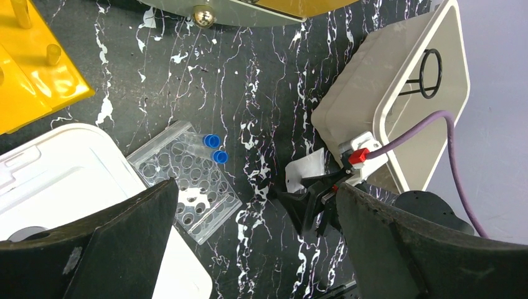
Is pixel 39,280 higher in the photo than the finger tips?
no

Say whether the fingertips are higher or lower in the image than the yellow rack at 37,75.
lower

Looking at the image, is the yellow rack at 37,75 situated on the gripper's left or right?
left

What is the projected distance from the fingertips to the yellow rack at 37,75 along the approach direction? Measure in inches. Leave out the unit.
4.5

